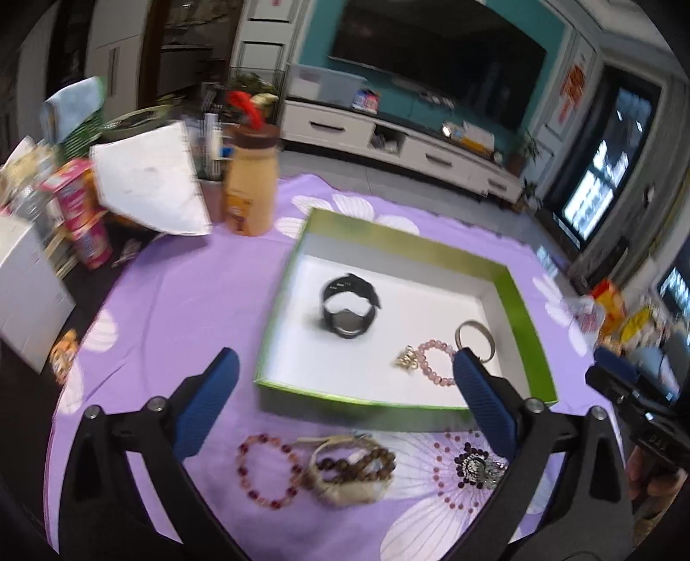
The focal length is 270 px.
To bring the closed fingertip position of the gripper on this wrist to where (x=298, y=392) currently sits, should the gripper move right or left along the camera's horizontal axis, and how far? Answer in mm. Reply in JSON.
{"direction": "left", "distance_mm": 27}

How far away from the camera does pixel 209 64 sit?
7.752ft

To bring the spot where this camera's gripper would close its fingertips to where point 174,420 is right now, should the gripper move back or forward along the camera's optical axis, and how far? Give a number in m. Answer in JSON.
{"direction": "back", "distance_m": 0.073}

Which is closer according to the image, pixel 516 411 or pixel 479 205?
pixel 516 411

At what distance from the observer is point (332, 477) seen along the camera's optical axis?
0.16 m

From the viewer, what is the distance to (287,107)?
143.4 cm

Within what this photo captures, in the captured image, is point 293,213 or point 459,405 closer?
point 459,405

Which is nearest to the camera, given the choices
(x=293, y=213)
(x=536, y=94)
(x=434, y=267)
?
(x=434, y=267)

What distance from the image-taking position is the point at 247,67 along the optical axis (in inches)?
55.38

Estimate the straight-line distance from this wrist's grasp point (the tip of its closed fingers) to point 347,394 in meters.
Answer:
0.12

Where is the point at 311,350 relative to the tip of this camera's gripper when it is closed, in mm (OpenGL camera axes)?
(-32, -39, -117)

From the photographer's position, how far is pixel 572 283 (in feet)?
5.39

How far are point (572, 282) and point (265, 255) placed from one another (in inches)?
96.21

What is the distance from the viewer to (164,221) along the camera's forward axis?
0.785 feet

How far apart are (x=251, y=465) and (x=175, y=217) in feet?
0.89

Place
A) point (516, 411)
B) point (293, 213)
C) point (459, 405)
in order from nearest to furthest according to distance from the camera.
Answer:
point (516, 411), point (459, 405), point (293, 213)

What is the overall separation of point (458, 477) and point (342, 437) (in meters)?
0.13

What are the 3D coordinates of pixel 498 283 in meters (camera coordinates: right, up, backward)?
(0.218, -0.013, -0.330)

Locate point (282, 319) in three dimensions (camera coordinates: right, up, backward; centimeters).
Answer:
(-6.3, -4.6, -25.9)

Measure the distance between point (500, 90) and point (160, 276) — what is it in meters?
2.46

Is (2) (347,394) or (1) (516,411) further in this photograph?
(2) (347,394)

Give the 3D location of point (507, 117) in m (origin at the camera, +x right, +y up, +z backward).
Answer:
(1.401, 1.347, -1.660)

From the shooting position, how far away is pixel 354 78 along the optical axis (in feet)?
4.33

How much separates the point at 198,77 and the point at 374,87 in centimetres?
260.9

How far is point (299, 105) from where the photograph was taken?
1.43 meters

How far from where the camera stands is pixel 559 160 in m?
1.90

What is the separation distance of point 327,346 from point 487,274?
0.794ft
